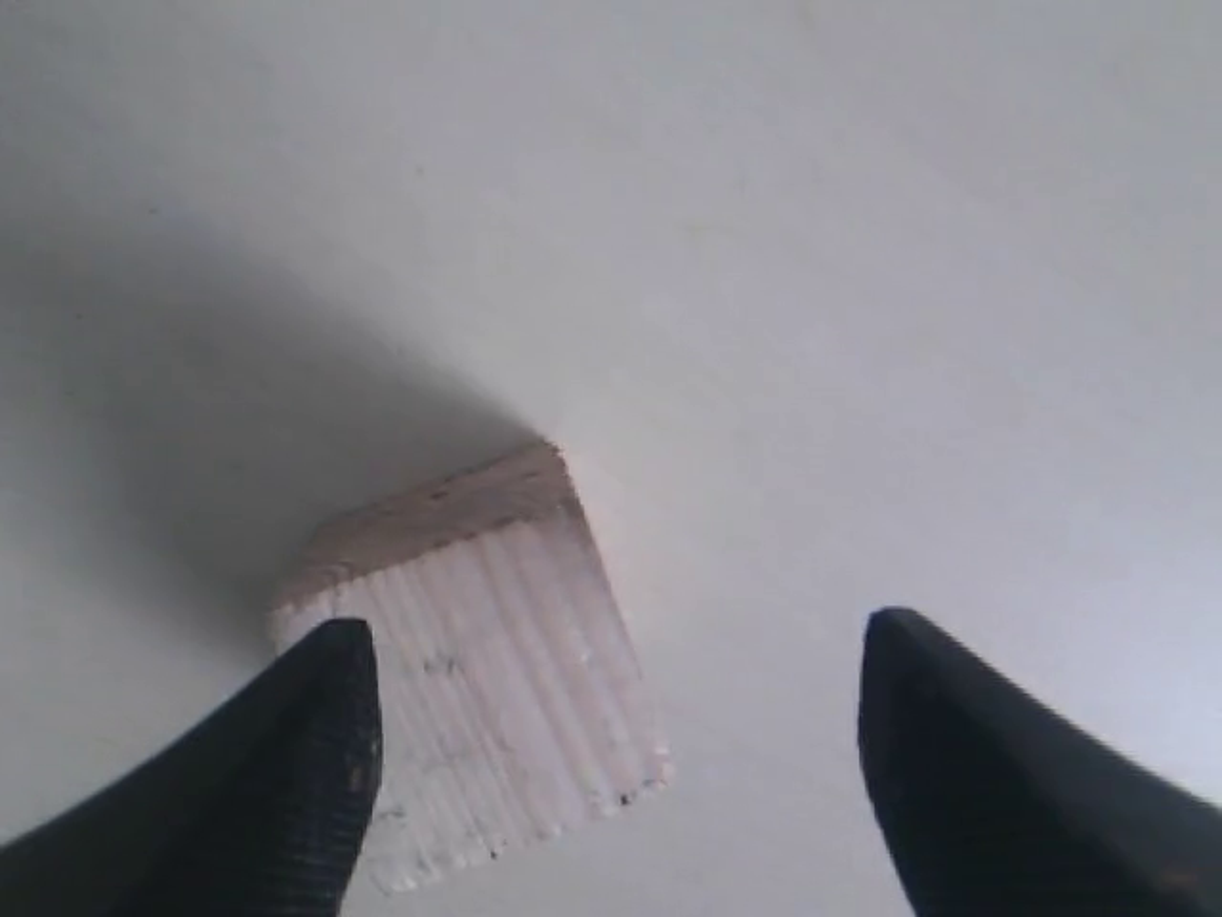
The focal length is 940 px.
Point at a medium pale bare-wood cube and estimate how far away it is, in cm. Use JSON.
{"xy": [520, 725], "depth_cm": 14.9}
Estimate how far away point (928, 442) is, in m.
0.206
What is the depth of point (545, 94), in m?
0.183
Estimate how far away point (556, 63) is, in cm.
18.3
